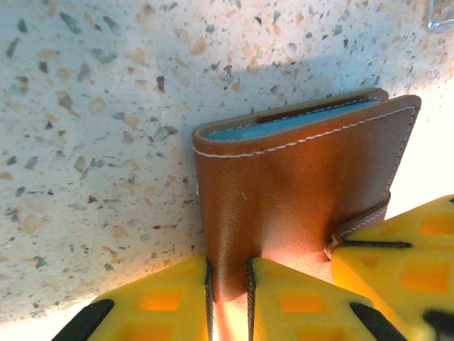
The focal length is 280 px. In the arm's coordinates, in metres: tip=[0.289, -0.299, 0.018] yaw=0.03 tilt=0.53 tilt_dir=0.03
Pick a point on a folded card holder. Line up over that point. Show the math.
Folded card holder: at (298, 185)
Going straight down, the gripper lands at: (230, 271)
Gap right in the image ≈ 0.016 m
Gap up in the image ≈ 0.035 m
Image right, in the arm's axes = (cos(yaw), sin(yaw)) = (cos(0.03), sin(0.03)) = (1.000, 0.030)
Image up, in the arm's axes = (-sin(yaw), cos(yaw)) = (-0.030, 1.000)
Move = gap right * image right + gap up * image up = 0.016 * (1.000, 0.030) + 0.035 * (-0.030, 1.000) = (0.015, 0.035) m
New position = tip + move = (0.289, -0.299) + (0.015, 0.035) = (0.304, -0.264) m
Distance to move = sqrt(0.015^2 + 0.035^2) = 0.038 m
Lined up before moving (within 0.02 m)? 0.038 >= 0.02, so no
